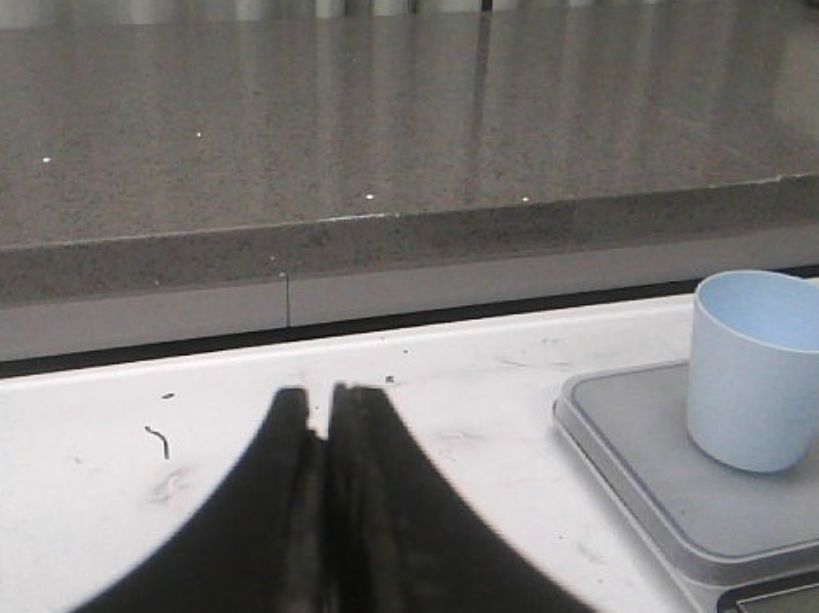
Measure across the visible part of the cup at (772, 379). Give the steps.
Real span: about 10.1 cm
Endpoints: (764, 472), (783, 275)
Span in the image = sqrt((783 - 764)^2 + (472 - 275)^2) = 198 px
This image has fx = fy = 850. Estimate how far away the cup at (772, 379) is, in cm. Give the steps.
Depth = focal length * real span / span in the image = 850 * 10.1 / 198 = 43.4 cm
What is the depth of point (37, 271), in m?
0.544
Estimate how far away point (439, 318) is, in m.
0.639
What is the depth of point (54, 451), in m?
0.505
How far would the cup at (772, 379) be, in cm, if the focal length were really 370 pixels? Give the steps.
Depth = focal length * real span / span in the image = 370 * 10.1 / 198 = 18.9 cm
